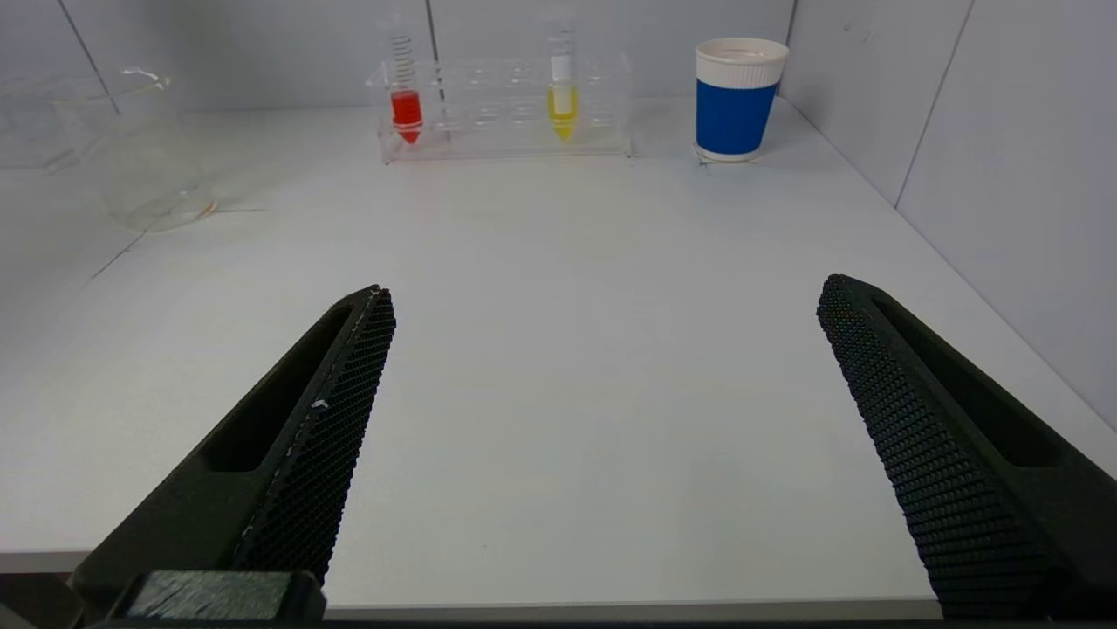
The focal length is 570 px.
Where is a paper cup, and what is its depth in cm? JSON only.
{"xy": [746, 110], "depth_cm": 48.3}
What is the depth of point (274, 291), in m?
0.381
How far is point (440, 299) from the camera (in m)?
0.368
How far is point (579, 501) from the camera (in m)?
0.248
